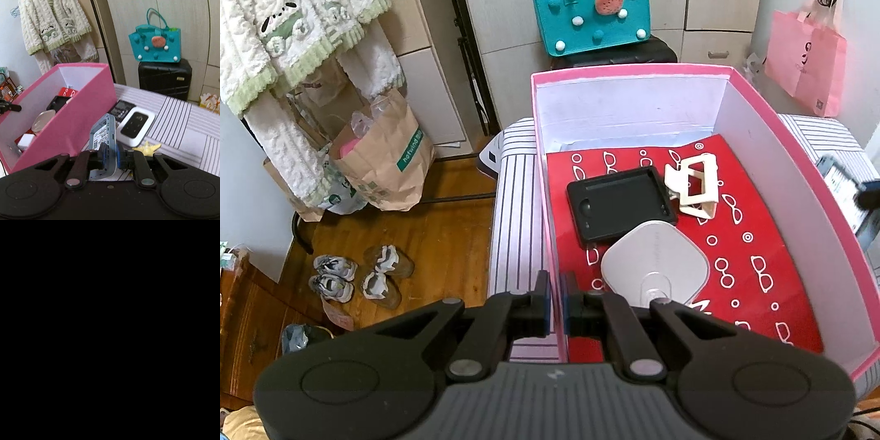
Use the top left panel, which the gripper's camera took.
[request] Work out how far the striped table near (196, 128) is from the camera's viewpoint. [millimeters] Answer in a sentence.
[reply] From the look of it, the striped table near (196, 128) is 229 mm from the camera.
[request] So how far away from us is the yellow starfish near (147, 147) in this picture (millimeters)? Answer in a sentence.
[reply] The yellow starfish near (147, 147) lies at roughly 212 mm from the camera.
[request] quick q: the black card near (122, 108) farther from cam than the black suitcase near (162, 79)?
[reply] No
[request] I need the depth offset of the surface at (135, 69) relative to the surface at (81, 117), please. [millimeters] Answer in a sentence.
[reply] The difference in camera distance, the surface at (135, 69) minus the surface at (81, 117), is 788 mm.
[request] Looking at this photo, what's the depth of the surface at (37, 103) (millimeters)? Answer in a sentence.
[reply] The estimated depth of the surface at (37, 103) from the camera is 343 mm.
